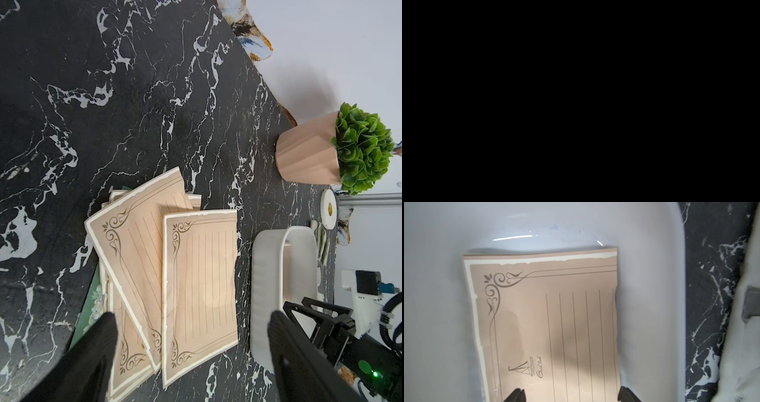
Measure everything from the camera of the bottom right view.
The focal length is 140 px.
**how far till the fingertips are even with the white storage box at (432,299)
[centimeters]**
about 4.9 centimeters

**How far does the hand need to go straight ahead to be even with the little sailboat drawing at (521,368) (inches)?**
about 1.3 inches

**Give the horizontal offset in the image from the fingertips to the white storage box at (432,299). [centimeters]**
12.4 centimeters to the left

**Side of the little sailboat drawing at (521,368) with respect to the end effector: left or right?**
left

